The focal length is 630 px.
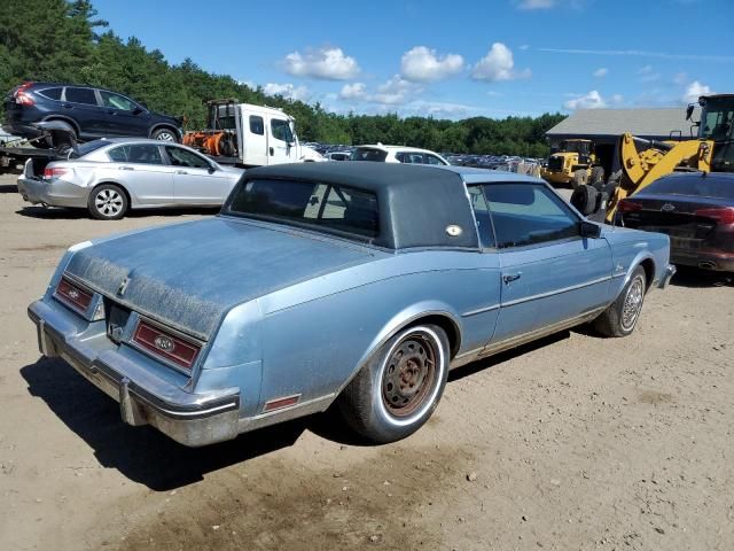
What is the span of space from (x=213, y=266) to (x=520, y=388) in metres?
2.44

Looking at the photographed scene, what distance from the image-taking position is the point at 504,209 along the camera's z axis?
4.47 metres

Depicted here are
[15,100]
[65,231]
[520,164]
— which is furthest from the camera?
[520,164]

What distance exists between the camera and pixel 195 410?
2607mm

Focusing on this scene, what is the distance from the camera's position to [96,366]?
304 cm

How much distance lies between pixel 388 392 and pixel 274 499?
0.86 meters

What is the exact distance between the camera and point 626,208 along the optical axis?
849 cm

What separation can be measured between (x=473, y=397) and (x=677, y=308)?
12.7ft

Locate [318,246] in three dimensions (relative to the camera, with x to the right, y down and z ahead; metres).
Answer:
(-0.27, -0.16, 3.49)

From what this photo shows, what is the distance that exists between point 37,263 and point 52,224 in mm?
3344

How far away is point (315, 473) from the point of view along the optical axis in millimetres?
3246

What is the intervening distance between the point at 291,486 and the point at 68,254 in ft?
6.44

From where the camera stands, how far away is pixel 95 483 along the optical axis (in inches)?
119

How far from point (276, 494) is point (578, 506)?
147cm

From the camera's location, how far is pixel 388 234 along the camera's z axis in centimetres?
347

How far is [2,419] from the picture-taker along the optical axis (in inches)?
142

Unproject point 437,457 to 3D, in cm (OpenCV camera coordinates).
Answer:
(39, 101, 347)

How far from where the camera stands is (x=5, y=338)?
16.0 ft

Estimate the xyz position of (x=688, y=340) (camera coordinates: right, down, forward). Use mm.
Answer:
(2993, 603, 5824)

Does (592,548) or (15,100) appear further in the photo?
(15,100)

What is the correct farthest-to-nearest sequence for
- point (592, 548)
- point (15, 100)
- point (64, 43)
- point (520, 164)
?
point (64, 43), point (520, 164), point (15, 100), point (592, 548)

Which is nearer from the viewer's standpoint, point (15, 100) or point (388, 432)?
point (388, 432)

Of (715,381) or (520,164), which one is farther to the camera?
(520,164)
